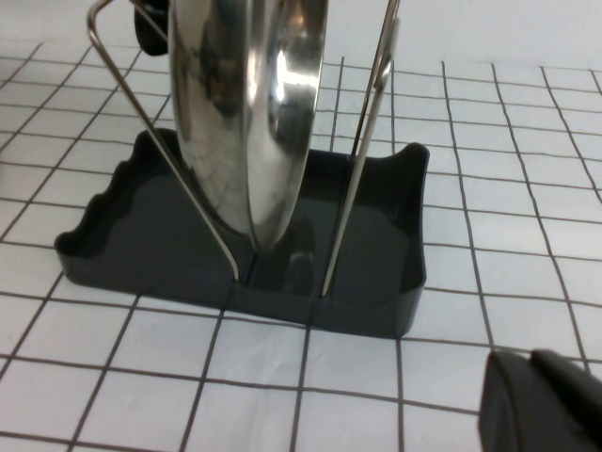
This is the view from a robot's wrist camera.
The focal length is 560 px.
the dark grey base tray near <376, 283> vs the spot at pixel <178, 370>, which is further away
Reply in plain English. -> The dark grey base tray near <376, 283>.
Verify: the spot at pixel <19, 89> has smaller depth from the camera than the spot at pixel <302, 277>. Reply YES or NO. -> NO.
Tell me the distance between the dark grey base tray near <376, 283> and the spot at pixel <302, 277>. [centimetres] Reply in plain English. -> I'd say 4.7 cm.
How far is the spot at pixel <388, 278> from me, looking through this camera? [centimetres] Reply in plain English. -> Around 36.3 cm.
The spot at pixel <407, 233>: more than 17 cm from the lens or not? Reply YES or NO. -> YES.
Find the distance between the spot at pixel <394, 252> and the camera. [centimetres] Reply in plain English. -> I'd estimate 38.1 cm.
What's the distance between the spot at pixel <178, 370> and the spot at pixel <394, 252>? [centimetres] Reply in plain English. -> Roughly 16.2 cm in a straight line.
I want to know how far the spot at pixel <19, 89> is from the spot at pixel <388, 278>. [centimetres] Reply in plain English. -> It comes to 35.3 cm.
